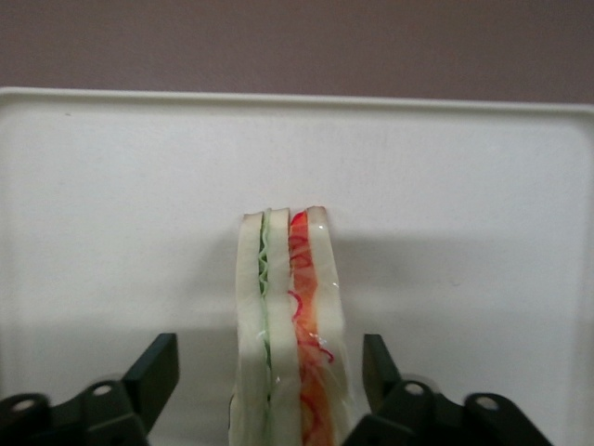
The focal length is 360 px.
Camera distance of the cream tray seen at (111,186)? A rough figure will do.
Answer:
Close to 20 cm.
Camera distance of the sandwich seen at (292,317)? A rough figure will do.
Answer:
Close to 16 cm.
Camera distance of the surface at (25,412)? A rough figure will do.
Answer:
Close to 10 cm.
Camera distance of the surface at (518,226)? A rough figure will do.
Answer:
Close to 22 cm.
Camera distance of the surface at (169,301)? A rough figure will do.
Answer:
Close to 21 cm.
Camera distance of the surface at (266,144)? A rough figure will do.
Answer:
Close to 21 cm.
